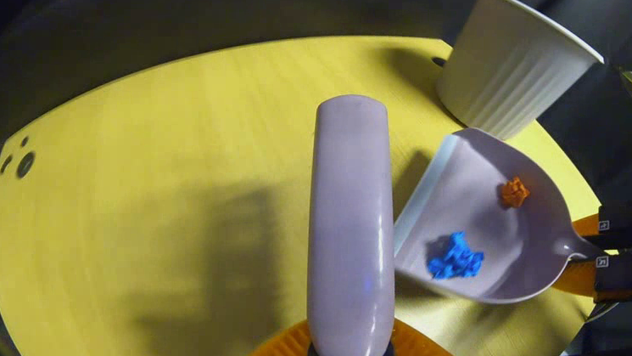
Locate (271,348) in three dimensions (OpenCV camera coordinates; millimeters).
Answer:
(-22, 83, 95)

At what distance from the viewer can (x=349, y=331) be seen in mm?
88

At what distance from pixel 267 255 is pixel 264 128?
0.158 m

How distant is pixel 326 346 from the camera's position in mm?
88

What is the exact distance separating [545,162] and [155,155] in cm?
52.0

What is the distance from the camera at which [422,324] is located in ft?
0.595

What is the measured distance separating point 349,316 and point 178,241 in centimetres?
18.2

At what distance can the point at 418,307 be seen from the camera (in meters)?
0.191

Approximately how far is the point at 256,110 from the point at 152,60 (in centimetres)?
21.2

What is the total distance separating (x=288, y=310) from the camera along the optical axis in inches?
7.51

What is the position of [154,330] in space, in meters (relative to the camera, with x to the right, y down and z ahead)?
(-0.144, 0.140, 0.166)

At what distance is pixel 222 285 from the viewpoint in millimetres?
197

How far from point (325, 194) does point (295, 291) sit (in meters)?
0.130

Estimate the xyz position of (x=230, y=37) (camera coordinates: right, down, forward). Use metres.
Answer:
(-0.137, -0.245, 0.353)

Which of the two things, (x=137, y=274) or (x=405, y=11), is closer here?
(x=137, y=274)

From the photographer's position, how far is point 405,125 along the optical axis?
319 mm

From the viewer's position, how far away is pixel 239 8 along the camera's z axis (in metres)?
0.291

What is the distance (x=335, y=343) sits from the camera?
8.7 centimetres

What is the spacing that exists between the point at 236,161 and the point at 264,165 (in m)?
0.030

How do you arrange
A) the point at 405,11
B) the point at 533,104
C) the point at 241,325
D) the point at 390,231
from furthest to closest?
the point at 405,11 > the point at 533,104 > the point at 241,325 > the point at 390,231

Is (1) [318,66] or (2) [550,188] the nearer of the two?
(2) [550,188]

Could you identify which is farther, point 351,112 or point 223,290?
point 223,290

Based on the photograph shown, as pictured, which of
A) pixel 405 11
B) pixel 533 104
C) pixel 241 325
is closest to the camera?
pixel 241 325
